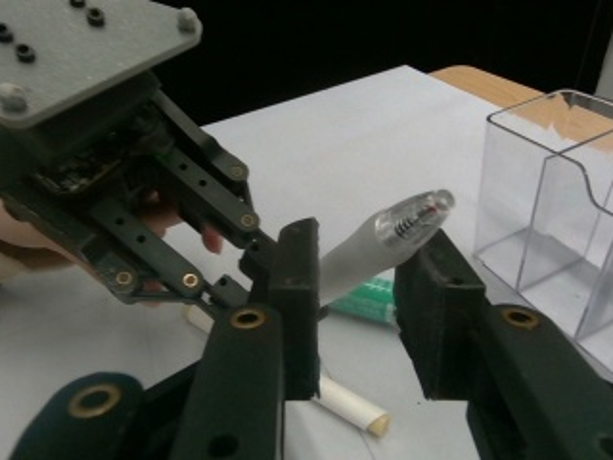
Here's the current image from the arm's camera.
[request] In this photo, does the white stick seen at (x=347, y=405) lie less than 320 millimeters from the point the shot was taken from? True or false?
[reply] True.
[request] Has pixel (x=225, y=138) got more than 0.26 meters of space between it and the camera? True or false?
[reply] True.
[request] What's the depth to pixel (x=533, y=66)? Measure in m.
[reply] Its depth is about 1.227 meters.
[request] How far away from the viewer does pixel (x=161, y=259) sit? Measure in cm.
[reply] It's 15.2 centimeters away.
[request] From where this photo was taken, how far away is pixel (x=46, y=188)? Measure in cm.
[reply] Around 15.0 centimeters.
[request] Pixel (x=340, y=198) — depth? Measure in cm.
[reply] That's 35.6 centimeters.
